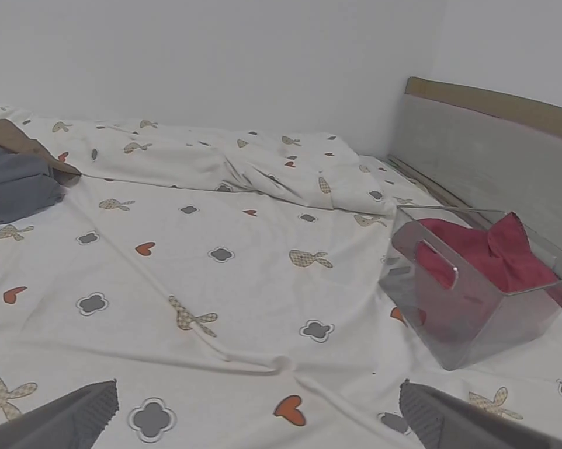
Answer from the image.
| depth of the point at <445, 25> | 1212 mm. |
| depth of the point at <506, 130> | 776 mm. |
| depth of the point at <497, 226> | 538 mm. |
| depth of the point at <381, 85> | 1323 mm. |
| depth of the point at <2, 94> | 999 mm. |
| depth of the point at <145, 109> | 1183 mm. |
